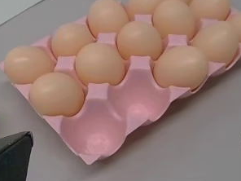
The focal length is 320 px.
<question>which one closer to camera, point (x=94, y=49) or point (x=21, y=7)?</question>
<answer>point (x=94, y=49)</answer>
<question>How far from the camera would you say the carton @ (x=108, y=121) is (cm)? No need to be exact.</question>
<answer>25</answer>
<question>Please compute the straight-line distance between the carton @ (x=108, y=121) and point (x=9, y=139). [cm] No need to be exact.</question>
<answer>16</answer>
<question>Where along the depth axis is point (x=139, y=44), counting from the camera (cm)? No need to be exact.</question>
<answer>28</answer>
